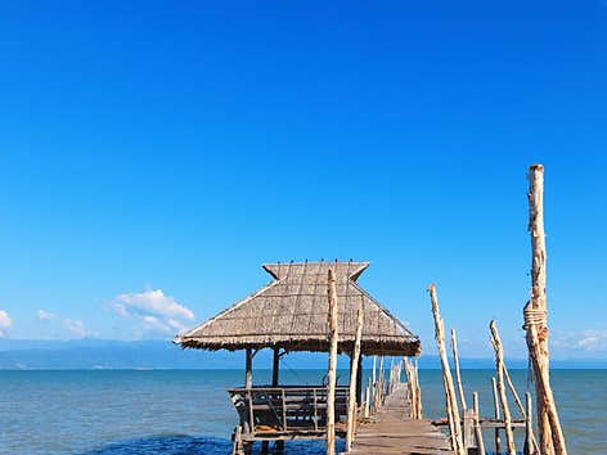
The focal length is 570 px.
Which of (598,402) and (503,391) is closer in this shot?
(503,391)

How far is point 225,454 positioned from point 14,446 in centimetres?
892

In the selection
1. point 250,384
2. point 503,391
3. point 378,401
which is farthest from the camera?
point 378,401

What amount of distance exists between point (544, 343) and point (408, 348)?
10907mm

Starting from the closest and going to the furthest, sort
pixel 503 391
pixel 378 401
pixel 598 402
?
pixel 503 391
pixel 378 401
pixel 598 402

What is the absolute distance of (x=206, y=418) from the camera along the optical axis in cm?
3611

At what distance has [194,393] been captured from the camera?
64847mm

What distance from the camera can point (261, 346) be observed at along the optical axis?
16.1m

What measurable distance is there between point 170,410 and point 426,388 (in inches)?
1380

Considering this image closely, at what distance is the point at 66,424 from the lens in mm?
32466

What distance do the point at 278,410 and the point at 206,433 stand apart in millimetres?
13071

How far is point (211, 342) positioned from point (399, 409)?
889 centimetres

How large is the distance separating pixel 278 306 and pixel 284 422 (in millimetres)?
3341

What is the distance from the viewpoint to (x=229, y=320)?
54.0 ft

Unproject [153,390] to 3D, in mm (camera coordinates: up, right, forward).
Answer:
(-21193, -18693, 73913)

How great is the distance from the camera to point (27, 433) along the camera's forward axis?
91.5 ft

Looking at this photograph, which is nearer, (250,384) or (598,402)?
(250,384)

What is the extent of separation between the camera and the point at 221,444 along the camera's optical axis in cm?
2335

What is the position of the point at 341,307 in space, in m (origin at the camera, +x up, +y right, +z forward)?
(-2.43, 1.15, 16.43)

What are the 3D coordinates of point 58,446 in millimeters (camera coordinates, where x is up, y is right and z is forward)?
(-8847, -9552, 23310)

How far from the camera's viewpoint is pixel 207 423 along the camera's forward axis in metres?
32.8

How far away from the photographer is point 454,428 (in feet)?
35.0
